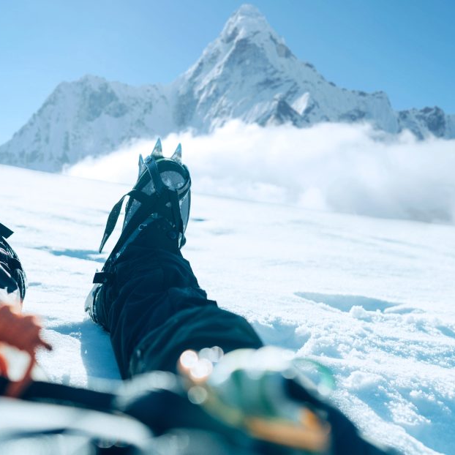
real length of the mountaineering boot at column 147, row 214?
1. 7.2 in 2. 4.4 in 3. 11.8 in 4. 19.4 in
3
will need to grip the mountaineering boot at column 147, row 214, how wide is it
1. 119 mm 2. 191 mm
1
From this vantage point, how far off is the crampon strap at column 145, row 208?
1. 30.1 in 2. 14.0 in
1
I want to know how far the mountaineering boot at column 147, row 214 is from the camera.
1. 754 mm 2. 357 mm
1
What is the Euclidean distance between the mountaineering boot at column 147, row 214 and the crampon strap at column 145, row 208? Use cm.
1.6 cm
